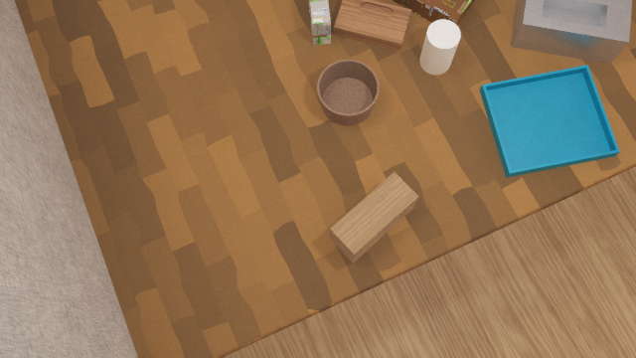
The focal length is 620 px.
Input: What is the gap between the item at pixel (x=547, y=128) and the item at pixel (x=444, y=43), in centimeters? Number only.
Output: 5.2
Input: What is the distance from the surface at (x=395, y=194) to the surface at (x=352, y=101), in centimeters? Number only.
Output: 16.3
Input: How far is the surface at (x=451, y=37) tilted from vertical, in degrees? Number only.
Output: 90
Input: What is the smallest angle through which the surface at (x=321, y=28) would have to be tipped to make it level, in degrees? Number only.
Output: 90
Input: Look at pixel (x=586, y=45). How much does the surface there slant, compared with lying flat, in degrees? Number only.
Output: 90
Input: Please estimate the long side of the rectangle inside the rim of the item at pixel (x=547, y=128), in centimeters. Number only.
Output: 14.0
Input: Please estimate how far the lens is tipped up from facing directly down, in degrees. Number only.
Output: 18
